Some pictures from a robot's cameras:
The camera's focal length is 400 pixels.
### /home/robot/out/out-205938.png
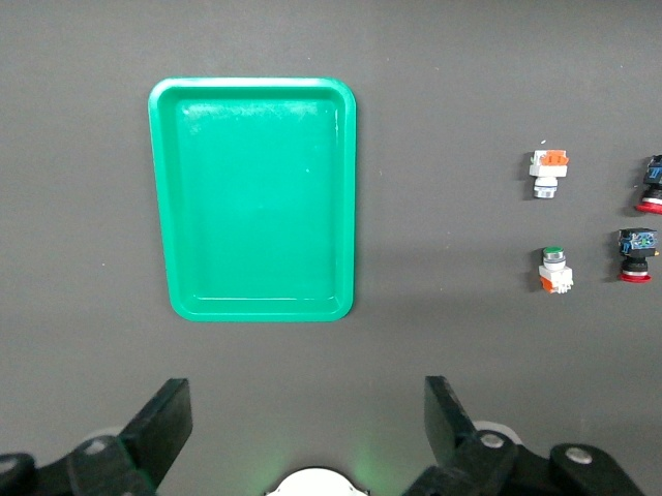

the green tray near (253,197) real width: 26.5 centimeters
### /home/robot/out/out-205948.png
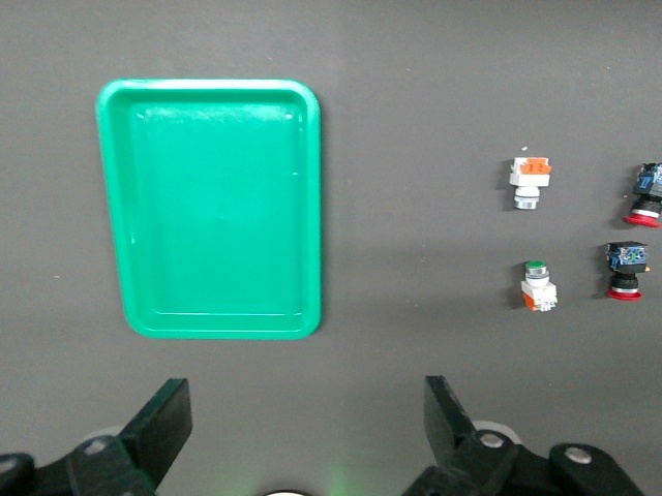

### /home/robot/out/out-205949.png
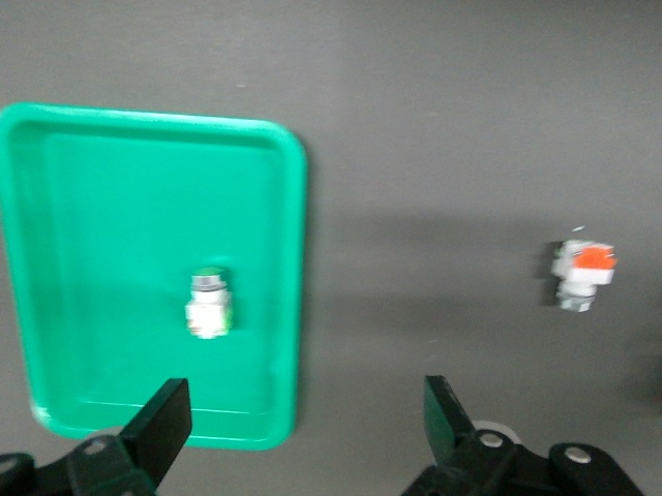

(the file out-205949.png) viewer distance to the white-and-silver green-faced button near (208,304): 36.6 centimeters
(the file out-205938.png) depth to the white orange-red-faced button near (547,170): 53.1 centimeters
